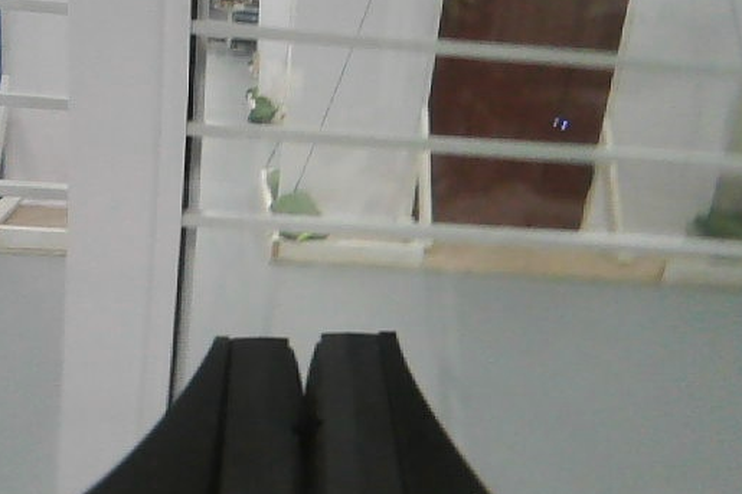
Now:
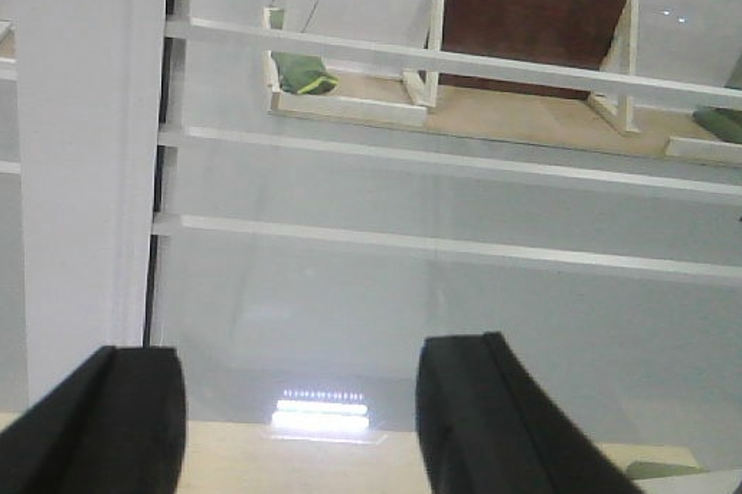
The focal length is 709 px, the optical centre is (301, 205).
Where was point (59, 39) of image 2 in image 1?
[104, 38]
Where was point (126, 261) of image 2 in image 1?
[159, 248]
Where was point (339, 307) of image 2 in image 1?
[357, 296]
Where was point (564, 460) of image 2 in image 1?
on the gripper
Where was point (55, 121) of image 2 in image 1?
[99, 112]
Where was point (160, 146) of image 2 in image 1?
[188, 136]
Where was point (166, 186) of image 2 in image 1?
[194, 176]
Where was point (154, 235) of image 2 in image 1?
[184, 224]
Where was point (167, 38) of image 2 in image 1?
[193, 38]
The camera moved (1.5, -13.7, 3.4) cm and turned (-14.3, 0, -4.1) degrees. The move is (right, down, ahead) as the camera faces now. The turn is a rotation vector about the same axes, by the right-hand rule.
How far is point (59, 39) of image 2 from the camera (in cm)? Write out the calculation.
Match in image 1: (104, 38)
Lens distortion: small
Corrected for the turn = (104, 38) rotated by (14.3, 0, 4.1) degrees = (105, -181)
Disparity in y = -181 − 39 = -220 px
Pixels from centre = -181 − 205 = -386 px
Depth = (focal length × move down − pixels from centre × move ahead) / disparity = (709 × (-13.7) − (-386) × 3.4) / (-220) = (-9713.3 − (-1312.4)) / (-220) = -8400.9 / (-220) = 38.2 cm
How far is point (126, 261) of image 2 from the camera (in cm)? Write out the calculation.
Match in image 1: (159, 248)
Lens distortion: small
Corrected for the turn = (159, 248) rotated by (14.3, 0, 4.1) degrees = (160, 59)
Disparity in y = 59 − 261 = -202 px
Pixels from centre = 59 − 205 = -146 px
Depth = (focal length × move down − pixels from centre × move ahead) / disparity = (709 × (-13.7) − (-146) × 3.4) / (-202) = (-9713.3 − (-496.4)) / (-202) = -9216.9 / (-202) = 45.6 cm
